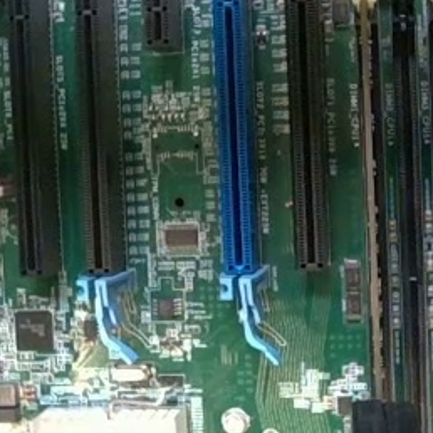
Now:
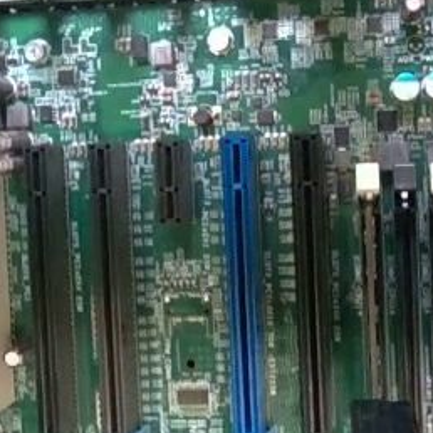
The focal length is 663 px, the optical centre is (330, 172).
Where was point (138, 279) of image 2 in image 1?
[125, 114]
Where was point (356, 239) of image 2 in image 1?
[353, 65]
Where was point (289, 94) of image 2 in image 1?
out of view
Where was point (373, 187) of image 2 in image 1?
out of view
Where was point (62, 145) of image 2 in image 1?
out of view
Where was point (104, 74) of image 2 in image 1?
out of view
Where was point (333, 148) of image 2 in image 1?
out of view
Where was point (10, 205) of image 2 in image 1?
out of view
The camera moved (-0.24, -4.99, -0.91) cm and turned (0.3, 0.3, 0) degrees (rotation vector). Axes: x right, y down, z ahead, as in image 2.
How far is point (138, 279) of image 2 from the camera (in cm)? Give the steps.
In image 1: (125, 114)
Lens distortion: small
With the camera's turn undone = (125, 114) rotated by (-0.3, -0.3, 0) degrees = (121, 117)
Parallax in y = 117 − 279 = -162 px
Pixels from centre = 117 − 172 = -55 px
Depth = (focal length × move down − pixels from centre × move ahead) / parallax = (663 × (-4.99) − (-55) × (-0.91)) / (-162) = (-3308.37 − 50.05) / (-162) = -3358.42 / (-162) = 20.7 cm
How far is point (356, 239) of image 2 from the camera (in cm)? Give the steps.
In image 1: (353, 65)
Lens distortion: small
With the camera's turn undone = (353, 65) rotated by (-0.3, -0.3, 0) degrees = (350, 69)
Parallax in y = 69 − 239 = -170 px
Pixels from centre = 69 − 172 = -103 px
Depth = (focal length × move down − pixels from centre × move ahead) / parallax = (663 × (-4.99) − (-103) × (-0.91)) / (-170) = (-3308.37 − 93.73) / (-170) = -3402.1 / (-170) = 20.0 cm
